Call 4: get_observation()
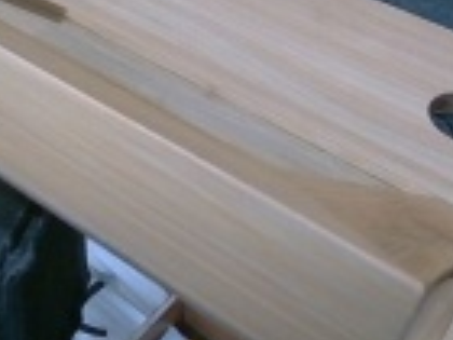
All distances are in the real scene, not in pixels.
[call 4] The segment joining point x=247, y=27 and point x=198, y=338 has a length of 28.9 centimetres.
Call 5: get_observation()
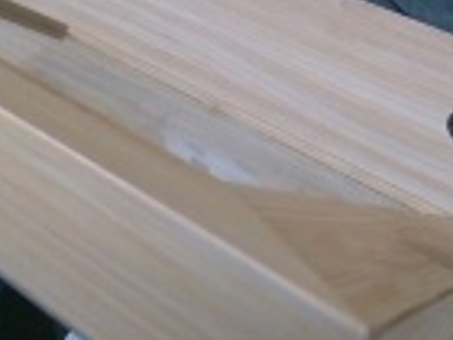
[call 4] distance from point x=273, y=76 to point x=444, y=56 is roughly 12.5 centimetres
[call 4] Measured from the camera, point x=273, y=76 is 45.2 centimetres away.
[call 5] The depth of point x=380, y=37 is 49.0 centimetres.
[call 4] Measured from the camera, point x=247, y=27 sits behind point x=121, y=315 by 25.0 centimetres.
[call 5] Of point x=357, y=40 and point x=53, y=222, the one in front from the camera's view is point x=53, y=222.
